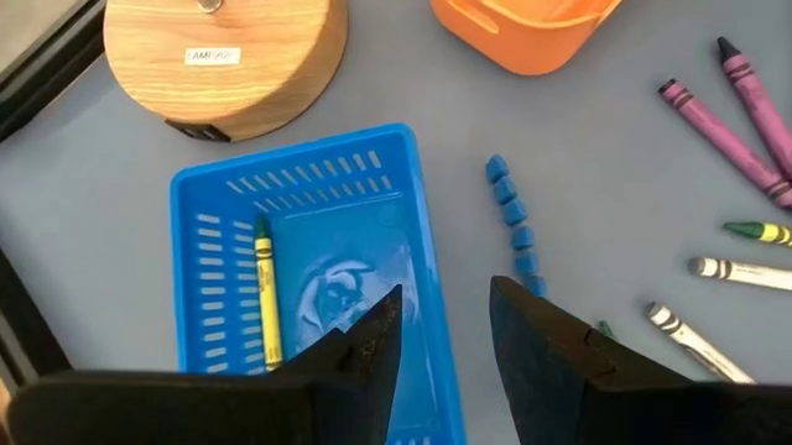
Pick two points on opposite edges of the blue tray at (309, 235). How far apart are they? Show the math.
Physical size ≈ 11.3 cm
Edges: (175, 326), (440, 282)
Apparent size = √((440 − 175)² + (326 − 282)²) = 269 px
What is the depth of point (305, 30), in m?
0.209
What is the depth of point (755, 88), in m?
0.195
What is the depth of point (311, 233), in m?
0.224
